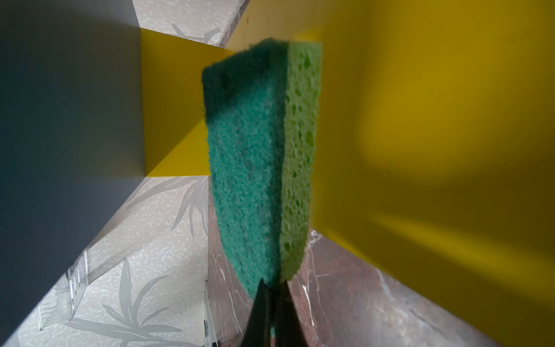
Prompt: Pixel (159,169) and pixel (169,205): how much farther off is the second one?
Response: About 0.329 m further away.

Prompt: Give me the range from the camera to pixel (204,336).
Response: Pixel (204,336) sits about 0.806 m away.

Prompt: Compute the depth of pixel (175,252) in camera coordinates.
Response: 0.679 m, roughly.

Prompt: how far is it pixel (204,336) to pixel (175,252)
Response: I get 0.398 m.

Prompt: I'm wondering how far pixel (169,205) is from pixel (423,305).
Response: That's roughly 0.683 m.

